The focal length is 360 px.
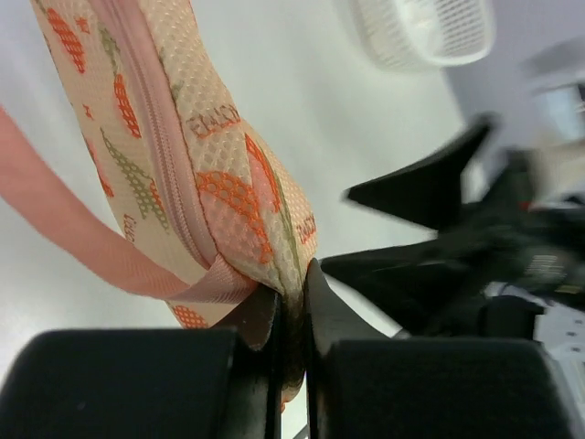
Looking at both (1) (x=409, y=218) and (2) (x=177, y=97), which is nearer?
(2) (x=177, y=97)

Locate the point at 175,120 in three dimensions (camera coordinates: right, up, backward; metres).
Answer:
(-0.035, 0.029, -0.103)

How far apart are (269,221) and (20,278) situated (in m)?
0.32

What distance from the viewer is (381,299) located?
0.23 m

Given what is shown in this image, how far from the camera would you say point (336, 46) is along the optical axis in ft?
1.71

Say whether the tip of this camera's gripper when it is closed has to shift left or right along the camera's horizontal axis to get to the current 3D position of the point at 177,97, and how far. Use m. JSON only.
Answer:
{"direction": "left", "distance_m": 0.033}

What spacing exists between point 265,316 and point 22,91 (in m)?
0.37

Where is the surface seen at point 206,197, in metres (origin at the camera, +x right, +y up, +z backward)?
(-0.027, 0.007, -0.105)

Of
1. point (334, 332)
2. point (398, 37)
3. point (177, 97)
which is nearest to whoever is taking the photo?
point (334, 332)

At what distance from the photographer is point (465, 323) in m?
0.21

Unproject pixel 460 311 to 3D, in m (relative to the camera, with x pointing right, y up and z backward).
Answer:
(0.092, -0.051, -0.201)

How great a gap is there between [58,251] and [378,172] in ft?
1.38

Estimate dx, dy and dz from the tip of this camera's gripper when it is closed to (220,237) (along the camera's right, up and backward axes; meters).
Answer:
(-0.021, 0.014, 0.042)

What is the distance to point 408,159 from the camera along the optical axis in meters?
0.58

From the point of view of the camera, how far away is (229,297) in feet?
0.39

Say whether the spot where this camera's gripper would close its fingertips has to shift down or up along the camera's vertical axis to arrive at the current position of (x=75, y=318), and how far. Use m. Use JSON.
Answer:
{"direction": "down", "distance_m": 0.073}

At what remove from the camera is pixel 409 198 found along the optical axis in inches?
11.21

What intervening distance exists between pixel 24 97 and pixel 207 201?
331 millimetres

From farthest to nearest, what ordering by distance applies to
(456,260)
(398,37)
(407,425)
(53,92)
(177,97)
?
(398,37), (53,92), (456,260), (177,97), (407,425)

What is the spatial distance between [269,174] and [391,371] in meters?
0.09

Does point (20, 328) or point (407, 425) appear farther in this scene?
point (20, 328)

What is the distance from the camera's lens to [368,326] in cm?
8.0

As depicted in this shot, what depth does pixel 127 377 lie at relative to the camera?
0.106 feet

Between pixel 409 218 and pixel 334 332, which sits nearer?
pixel 334 332

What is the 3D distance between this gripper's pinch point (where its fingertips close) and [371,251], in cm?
8.5

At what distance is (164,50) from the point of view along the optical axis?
0.339 ft

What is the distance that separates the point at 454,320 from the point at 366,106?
1.346 feet
